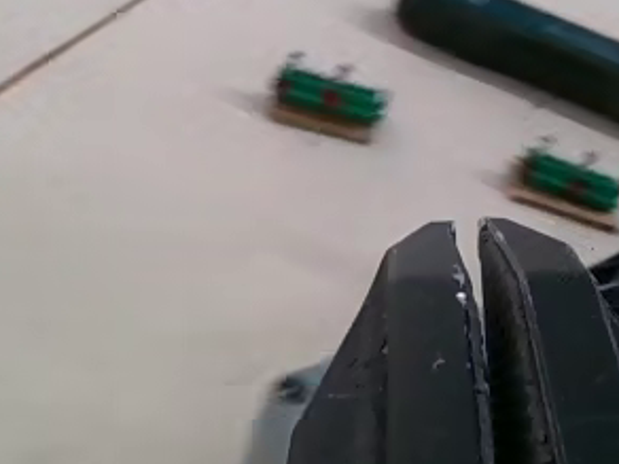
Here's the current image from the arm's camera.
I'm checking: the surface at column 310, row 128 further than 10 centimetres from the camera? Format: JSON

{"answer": true}

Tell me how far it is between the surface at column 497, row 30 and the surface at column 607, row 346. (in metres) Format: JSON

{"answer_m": 0.364}

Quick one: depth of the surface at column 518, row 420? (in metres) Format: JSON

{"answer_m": 0.068}

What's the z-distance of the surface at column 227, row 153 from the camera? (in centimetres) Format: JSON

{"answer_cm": 31.8}

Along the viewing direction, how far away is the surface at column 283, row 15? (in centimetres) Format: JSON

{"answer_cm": 40.3}

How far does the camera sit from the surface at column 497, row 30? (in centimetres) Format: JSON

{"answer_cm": 40.9}

